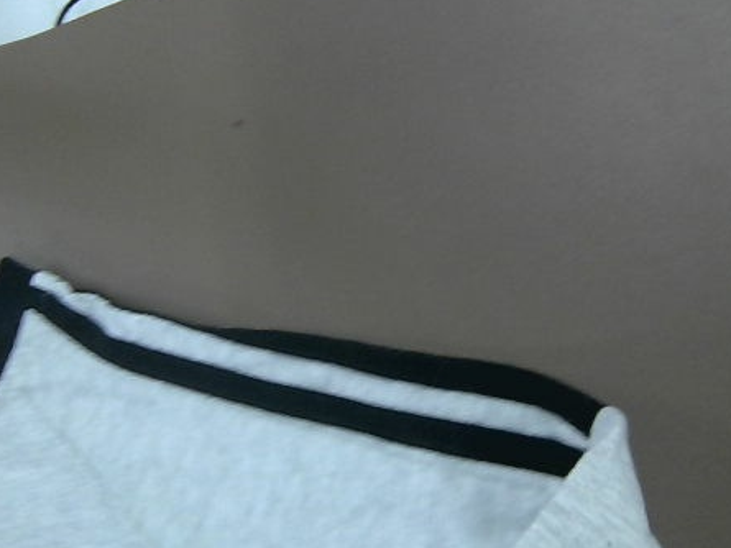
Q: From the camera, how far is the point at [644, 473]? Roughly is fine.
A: 23 centimetres
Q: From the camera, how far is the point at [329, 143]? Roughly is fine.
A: 29 centimetres
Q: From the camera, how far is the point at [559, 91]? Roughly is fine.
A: 26 centimetres
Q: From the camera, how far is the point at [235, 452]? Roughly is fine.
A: 28 centimetres
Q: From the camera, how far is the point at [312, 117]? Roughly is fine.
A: 30 centimetres
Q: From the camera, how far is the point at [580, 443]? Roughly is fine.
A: 24 centimetres
